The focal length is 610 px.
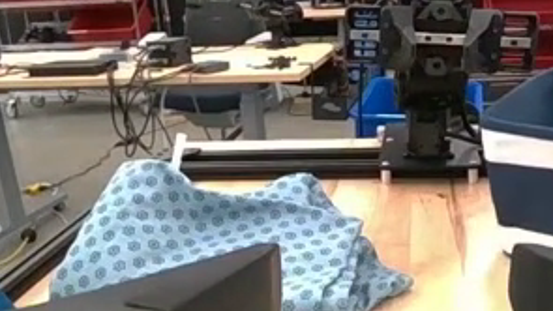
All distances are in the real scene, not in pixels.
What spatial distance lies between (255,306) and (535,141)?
16.69 inches

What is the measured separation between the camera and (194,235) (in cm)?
51.5

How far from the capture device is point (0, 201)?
2.837 meters

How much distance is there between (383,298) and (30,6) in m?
4.398

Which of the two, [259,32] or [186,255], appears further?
[259,32]

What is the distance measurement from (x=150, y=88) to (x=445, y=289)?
1702mm

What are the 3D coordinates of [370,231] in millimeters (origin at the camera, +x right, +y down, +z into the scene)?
(97, 78, 612)

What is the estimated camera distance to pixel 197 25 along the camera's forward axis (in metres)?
2.939

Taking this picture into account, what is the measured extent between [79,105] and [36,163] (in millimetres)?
1297

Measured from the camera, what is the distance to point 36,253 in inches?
23.56

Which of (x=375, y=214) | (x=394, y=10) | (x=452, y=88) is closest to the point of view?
(x=394, y=10)

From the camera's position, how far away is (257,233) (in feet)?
1.686

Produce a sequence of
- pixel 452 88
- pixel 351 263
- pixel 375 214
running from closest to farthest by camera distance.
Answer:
pixel 351 263, pixel 375 214, pixel 452 88

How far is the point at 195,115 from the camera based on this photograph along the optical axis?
93.86 inches

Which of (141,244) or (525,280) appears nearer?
(525,280)

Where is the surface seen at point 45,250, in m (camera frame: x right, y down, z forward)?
(-0.216, 0.090, 0.600)

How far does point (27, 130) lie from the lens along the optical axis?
4.395 m

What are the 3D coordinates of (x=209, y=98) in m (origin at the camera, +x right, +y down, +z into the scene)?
(-0.251, -0.218, 2.387)

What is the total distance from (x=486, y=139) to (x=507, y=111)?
9.1 centimetres

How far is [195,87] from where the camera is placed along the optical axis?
2.027 metres

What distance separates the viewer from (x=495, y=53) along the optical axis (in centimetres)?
56.7

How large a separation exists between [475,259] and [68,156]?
11.364ft
